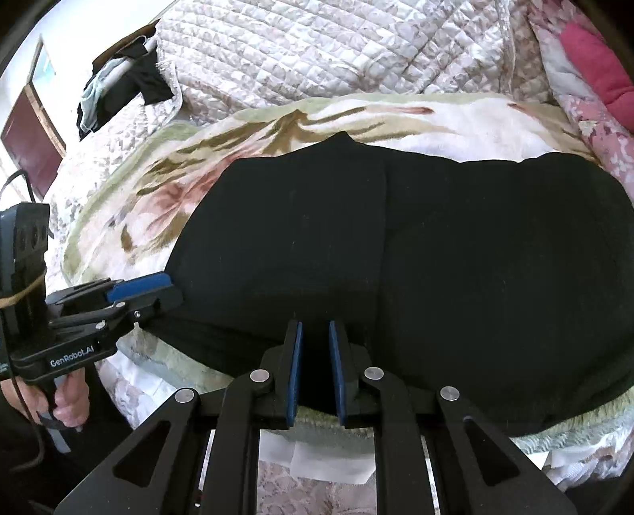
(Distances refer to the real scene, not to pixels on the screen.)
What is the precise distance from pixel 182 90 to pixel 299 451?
726mm

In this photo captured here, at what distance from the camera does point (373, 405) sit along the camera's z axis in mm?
65

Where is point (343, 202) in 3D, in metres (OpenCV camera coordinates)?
(0.018, -0.039, 0.170)

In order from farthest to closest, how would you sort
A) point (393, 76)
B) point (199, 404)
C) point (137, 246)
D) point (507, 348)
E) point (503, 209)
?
1. point (393, 76)
2. point (137, 246)
3. point (503, 209)
4. point (507, 348)
5. point (199, 404)

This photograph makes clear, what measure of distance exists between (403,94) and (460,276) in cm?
42.2

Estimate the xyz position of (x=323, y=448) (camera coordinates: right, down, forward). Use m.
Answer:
(0.004, 0.093, 0.094)

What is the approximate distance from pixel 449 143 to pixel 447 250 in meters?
0.152

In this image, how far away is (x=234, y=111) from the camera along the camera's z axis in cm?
49.8

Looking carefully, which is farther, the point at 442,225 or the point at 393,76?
the point at 393,76

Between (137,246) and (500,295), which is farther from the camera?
(137,246)

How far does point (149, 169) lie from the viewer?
0.395 meters

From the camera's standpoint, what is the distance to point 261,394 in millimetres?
68

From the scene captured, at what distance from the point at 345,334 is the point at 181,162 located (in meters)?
0.413

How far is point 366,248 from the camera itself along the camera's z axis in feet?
0.468

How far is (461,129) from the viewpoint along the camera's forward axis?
225mm

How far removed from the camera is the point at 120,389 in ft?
0.476

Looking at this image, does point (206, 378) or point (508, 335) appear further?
point (206, 378)

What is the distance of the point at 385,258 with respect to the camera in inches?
5.32

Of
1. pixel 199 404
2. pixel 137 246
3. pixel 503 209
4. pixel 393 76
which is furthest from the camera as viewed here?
pixel 393 76

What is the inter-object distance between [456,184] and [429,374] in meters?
0.129

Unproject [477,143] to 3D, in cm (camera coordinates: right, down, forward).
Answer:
(17.2, -12.4, 20.2)

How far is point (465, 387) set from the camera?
0.085 metres

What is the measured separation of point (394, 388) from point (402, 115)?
0.988 ft
